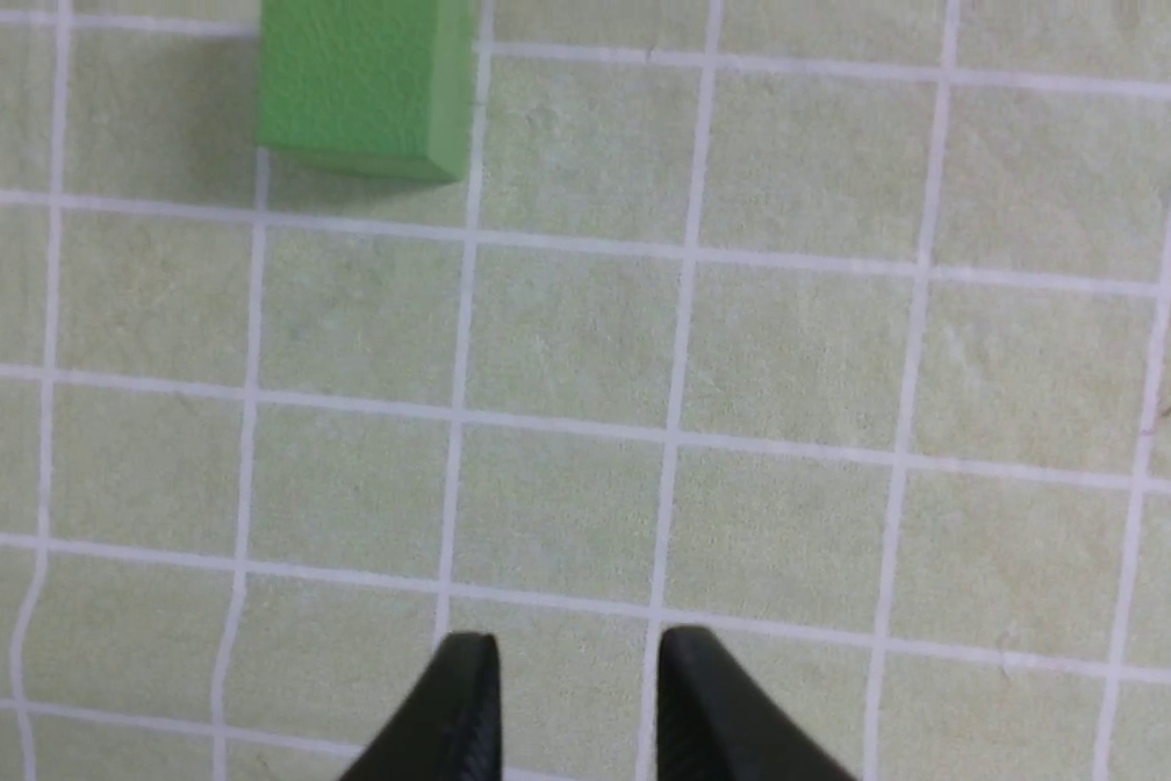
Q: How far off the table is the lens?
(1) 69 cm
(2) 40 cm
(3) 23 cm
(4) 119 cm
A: 3
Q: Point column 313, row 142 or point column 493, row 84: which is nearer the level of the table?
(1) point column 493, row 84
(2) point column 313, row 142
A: 1
